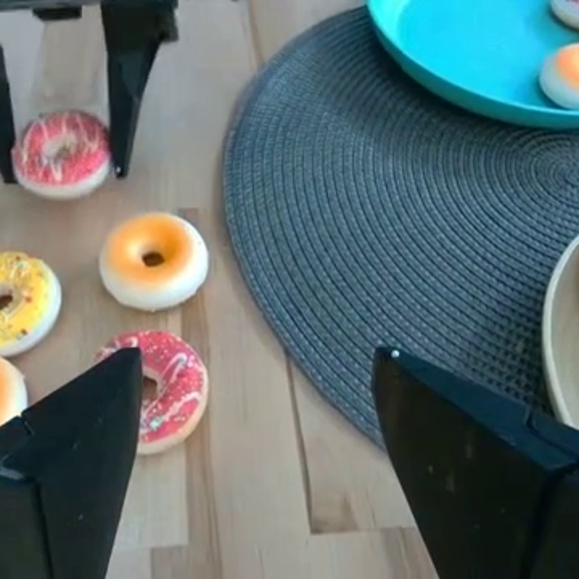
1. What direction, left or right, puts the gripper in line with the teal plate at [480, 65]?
right
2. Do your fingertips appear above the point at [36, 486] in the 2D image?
yes
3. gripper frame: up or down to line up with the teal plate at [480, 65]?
up
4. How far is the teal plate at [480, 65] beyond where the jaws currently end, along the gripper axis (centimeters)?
25.0
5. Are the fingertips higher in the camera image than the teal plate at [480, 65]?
no
